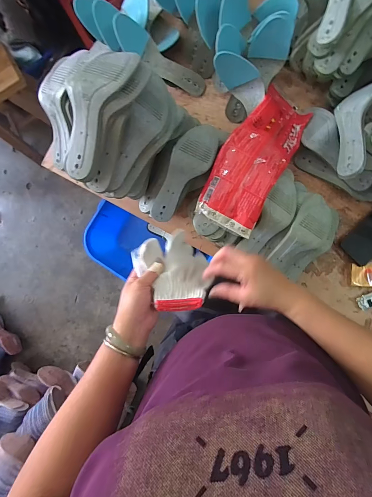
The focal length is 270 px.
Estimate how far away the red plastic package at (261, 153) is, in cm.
58.6
